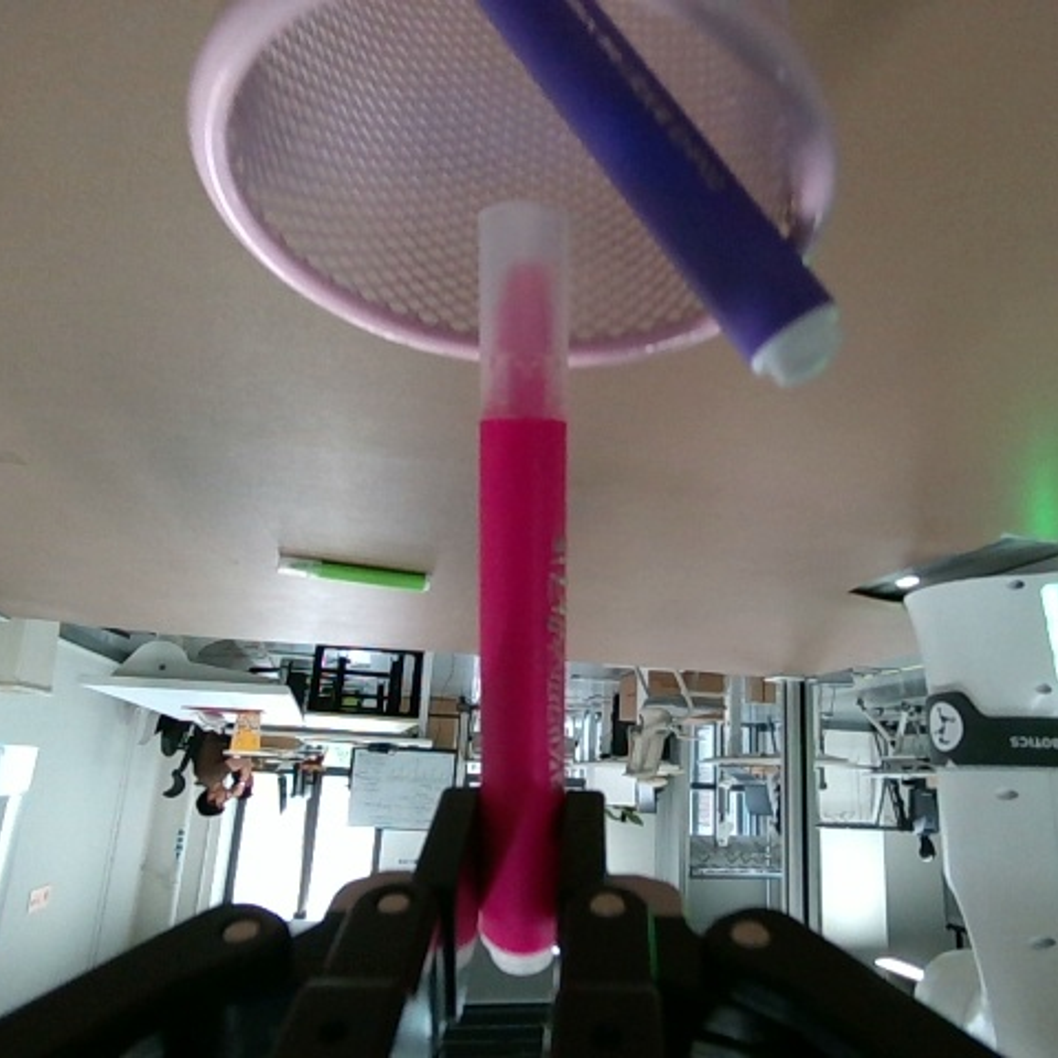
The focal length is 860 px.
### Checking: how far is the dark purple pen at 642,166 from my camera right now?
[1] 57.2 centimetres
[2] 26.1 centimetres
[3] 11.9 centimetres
3

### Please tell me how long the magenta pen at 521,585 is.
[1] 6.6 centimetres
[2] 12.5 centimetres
2

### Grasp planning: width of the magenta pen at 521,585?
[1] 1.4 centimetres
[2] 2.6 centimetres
1

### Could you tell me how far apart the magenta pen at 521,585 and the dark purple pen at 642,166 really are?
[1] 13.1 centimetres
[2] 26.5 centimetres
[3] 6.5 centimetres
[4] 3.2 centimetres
3

